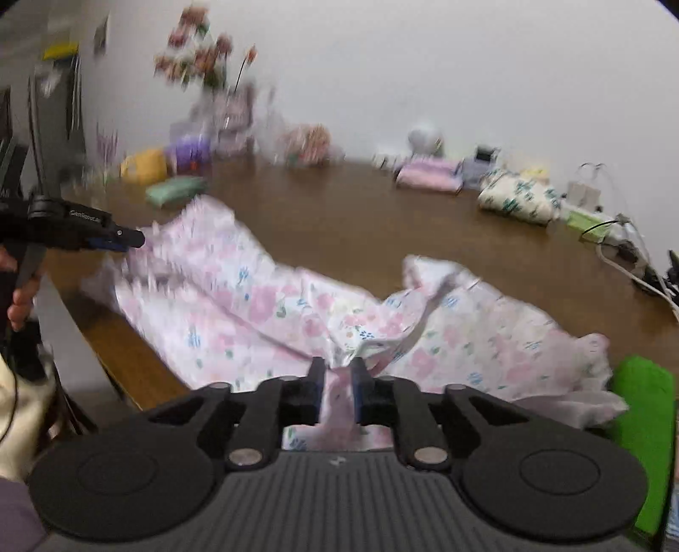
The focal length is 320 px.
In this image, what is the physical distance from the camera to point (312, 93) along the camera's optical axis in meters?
0.81

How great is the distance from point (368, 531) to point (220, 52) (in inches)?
42.69

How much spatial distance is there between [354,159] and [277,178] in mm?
285

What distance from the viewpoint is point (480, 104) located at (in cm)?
59.9

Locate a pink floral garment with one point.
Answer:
(272, 302)

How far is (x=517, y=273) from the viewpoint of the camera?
0.34m

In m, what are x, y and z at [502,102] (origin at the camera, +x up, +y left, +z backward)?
(0.436, -0.371, -0.570)

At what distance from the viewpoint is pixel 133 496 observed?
37 millimetres

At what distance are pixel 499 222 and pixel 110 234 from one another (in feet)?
1.75

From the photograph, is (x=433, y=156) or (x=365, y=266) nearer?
(x=365, y=266)

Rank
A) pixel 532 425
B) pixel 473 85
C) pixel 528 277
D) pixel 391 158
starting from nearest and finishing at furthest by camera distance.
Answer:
1. pixel 532 425
2. pixel 528 277
3. pixel 473 85
4. pixel 391 158

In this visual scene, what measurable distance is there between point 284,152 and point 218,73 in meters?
0.44

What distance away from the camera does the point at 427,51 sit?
58.9 cm

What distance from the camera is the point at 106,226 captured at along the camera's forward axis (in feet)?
0.72

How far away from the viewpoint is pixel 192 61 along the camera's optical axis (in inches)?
29.59

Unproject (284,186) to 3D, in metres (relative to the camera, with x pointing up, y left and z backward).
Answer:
(0.207, 0.113, -0.595)

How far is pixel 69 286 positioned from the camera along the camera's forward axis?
0.30m

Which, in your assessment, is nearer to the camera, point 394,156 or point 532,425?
point 532,425

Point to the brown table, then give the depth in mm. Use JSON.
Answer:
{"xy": [340, 212], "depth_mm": 472}
